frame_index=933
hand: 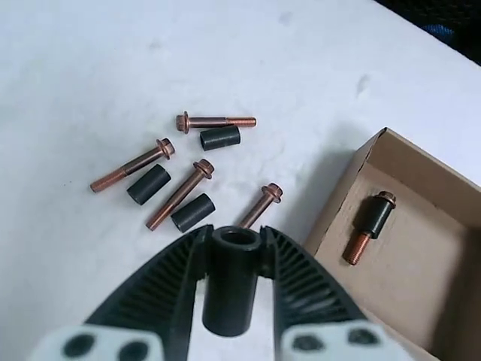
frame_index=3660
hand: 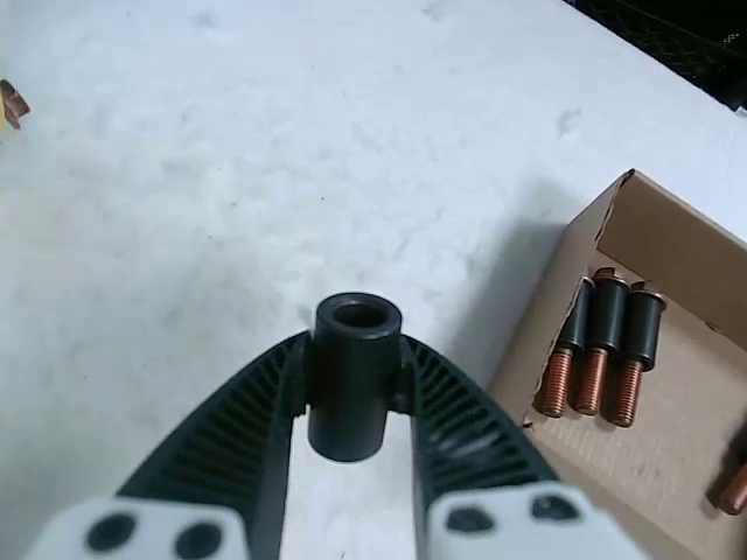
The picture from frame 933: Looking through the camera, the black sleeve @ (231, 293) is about 0.122 m away.
